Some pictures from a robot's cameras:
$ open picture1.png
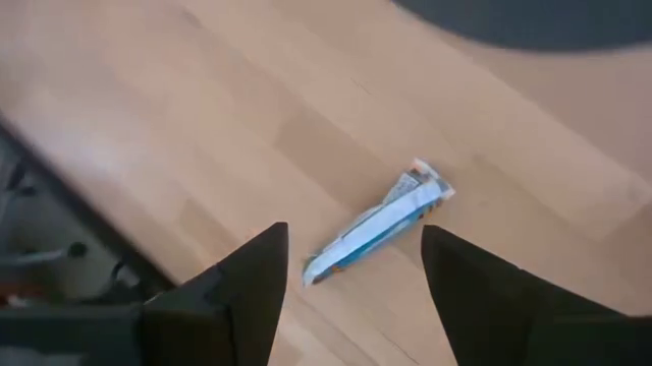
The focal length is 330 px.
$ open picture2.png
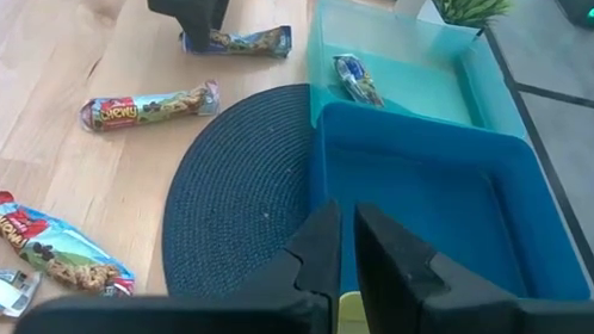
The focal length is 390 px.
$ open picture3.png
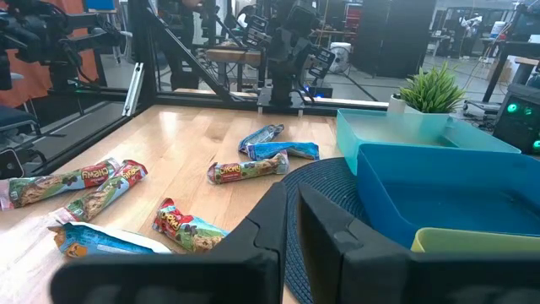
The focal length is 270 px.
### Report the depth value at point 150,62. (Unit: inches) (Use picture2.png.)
Roughly 17.6 inches from the viewpoint.

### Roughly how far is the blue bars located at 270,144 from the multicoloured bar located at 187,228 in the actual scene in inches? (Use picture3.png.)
Somewhere around 9.5 inches.

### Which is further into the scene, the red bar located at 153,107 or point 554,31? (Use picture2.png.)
The more distant is point 554,31.

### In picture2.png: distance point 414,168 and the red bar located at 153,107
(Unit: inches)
12.1 inches or so.

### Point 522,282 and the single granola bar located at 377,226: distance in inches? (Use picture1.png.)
~7.3 inches

